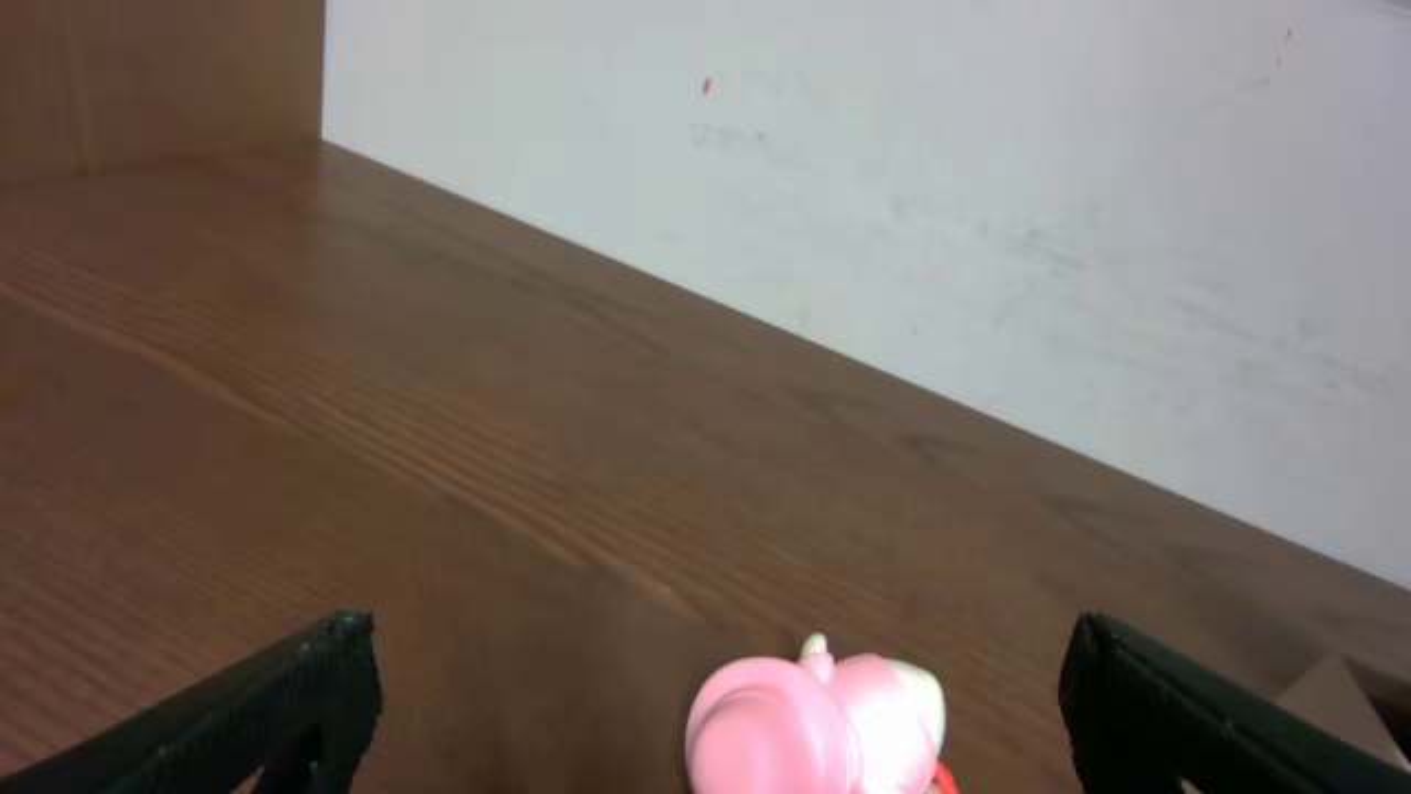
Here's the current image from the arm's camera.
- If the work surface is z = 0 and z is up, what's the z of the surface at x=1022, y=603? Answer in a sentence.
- Relative to the work surface, the height of the surface at x=1022, y=603 is 0 mm.
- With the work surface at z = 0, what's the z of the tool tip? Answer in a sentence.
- To bring its tips level with the work surface, the hand must descend 177 mm.
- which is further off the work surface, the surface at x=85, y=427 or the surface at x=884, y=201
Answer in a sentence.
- Of the surface at x=85, y=427 and the surface at x=884, y=201, the surface at x=884, y=201 is higher.
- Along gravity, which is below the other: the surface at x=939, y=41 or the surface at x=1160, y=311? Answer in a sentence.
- The one that's lower is the surface at x=1160, y=311.
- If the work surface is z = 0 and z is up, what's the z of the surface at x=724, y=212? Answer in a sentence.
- Relative to the work surface, the height of the surface at x=724, y=212 is 79 mm.
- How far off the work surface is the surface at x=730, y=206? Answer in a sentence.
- The surface at x=730, y=206 is 85 mm above the work surface.
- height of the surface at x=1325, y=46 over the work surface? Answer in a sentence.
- Measured up from the work surface, the surface at x=1325, y=46 is at 322 mm.
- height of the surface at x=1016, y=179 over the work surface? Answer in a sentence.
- Relative to the work surface, the height of the surface at x=1016, y=179 is 185 mm.
